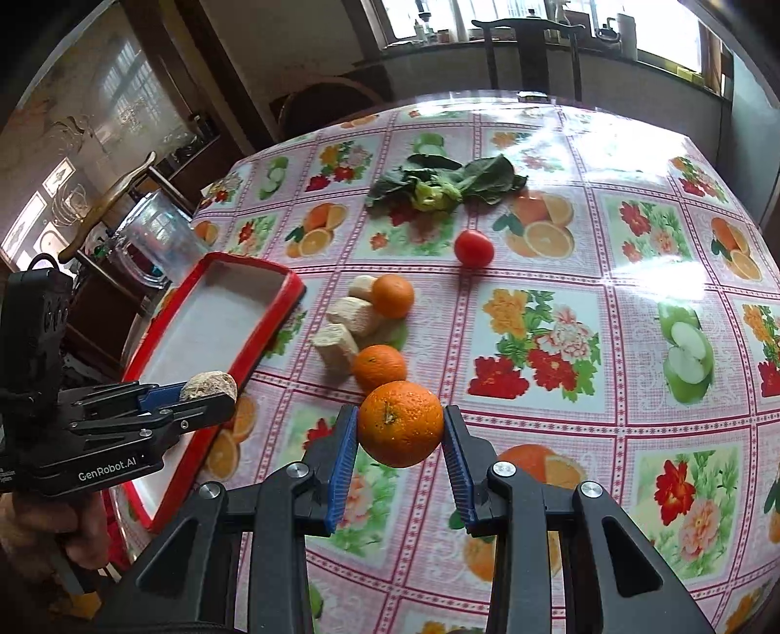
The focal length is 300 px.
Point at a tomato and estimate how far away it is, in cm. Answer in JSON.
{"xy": [475, 251], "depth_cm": 22.8}
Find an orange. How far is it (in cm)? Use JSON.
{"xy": [399, 419], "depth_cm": 10.3}
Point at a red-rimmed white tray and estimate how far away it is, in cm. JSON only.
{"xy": [220, 320], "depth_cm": 30.4}
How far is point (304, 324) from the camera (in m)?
0.27
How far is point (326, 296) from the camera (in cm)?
27.5
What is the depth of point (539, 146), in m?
0.28
